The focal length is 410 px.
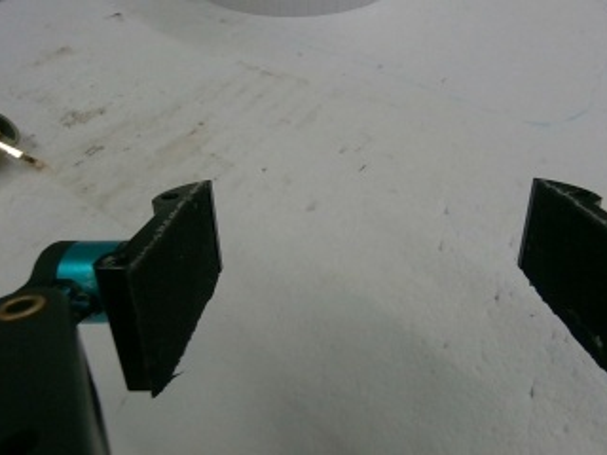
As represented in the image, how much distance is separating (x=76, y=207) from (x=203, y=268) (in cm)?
10.4

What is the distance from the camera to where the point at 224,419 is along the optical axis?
0.12m

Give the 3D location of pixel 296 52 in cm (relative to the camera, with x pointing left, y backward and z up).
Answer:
(0.4, -25.1, 10.7)

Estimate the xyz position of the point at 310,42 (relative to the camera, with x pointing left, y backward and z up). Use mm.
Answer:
(-5, -259, 116)

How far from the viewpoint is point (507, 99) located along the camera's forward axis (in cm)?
21.2

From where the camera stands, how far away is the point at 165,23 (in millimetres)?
281

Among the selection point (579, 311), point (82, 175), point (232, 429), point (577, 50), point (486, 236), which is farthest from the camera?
point (577, 50)

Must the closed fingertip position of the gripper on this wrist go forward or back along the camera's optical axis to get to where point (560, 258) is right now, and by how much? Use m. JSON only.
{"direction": "back", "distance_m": 0.022}

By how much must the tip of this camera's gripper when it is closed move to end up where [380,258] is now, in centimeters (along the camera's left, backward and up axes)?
(-1.1, -4.1, -0.5)

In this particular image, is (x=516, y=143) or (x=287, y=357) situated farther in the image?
(x=516, y=143)

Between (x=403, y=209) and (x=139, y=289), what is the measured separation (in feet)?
0.39

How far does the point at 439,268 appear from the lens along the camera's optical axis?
0.15 m

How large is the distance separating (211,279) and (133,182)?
0.10m

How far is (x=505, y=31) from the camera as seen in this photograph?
0.26 m

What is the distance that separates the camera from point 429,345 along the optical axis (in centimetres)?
13.0

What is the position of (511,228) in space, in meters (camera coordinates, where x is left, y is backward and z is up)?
(-0.083, -0.158, 0.000)

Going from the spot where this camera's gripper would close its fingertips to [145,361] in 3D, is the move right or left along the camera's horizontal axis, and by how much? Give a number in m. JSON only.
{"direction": "left", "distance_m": 0.046}

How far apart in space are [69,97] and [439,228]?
0.666ft

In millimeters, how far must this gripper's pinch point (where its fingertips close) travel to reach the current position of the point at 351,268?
40

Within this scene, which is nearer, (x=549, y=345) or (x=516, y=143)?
(x=549, y=345)

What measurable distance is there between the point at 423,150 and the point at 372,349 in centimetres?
10.1

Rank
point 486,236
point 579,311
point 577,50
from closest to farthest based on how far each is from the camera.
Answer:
point 579,311
point 486,236
point 577,50

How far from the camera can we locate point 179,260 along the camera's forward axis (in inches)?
3.50

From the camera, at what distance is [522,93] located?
215mm

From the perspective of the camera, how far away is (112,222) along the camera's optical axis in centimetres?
17.0

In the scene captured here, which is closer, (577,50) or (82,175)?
(82,175)

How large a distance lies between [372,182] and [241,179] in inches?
2.25
